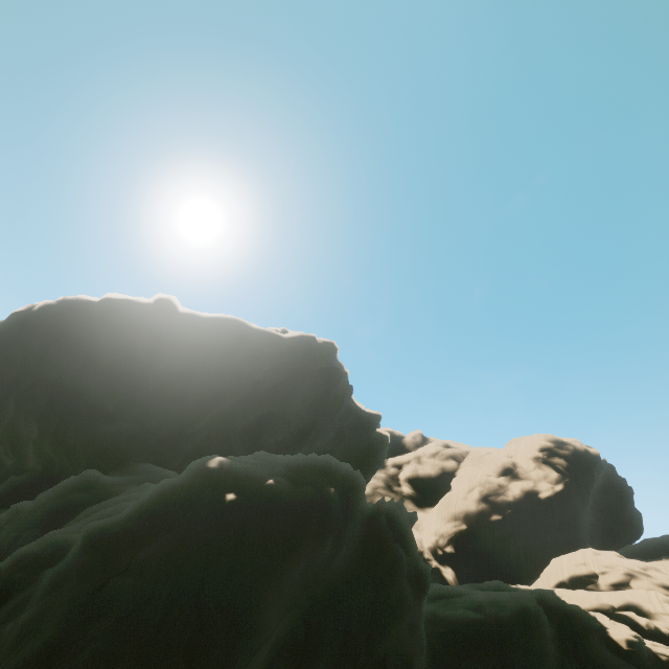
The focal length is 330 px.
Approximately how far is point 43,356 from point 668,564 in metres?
84.4

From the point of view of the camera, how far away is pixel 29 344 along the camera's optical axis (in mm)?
29344

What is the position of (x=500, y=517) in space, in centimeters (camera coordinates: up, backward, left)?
(-3596, -6556, -3247)

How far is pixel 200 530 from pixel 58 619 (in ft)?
12.3

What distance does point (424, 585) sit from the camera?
1505 centimetres

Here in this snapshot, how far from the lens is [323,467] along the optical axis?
16.8 m

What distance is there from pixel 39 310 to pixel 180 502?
29.9 metres

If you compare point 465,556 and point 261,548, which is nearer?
point 261,548

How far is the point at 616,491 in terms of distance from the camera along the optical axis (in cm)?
7600

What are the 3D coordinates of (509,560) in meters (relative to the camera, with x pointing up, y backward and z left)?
(-42.52, -62.84, -32.89)

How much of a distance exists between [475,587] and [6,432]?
42.9 metres

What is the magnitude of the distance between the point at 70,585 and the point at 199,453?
1958 cm

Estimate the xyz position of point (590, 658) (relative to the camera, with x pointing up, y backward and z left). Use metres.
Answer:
(-15.70, -16.23, -12.40)

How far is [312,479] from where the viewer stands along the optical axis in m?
15.1

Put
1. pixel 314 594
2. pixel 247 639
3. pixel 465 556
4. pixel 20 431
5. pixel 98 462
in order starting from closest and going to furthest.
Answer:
pixel 247 639, pixel 314 594, pixel 98 462, pixel 20 431, pixel 465 556

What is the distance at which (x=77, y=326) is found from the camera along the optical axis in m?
31.1

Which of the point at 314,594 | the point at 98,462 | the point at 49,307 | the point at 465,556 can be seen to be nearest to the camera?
the point at 314,594

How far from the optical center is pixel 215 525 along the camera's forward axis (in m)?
11.2

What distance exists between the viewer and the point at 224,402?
3088 cm

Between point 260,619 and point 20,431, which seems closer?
point 260,619

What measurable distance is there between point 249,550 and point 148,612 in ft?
9.79

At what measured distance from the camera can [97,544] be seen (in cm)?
1075

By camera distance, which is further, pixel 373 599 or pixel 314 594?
pixel 314 594
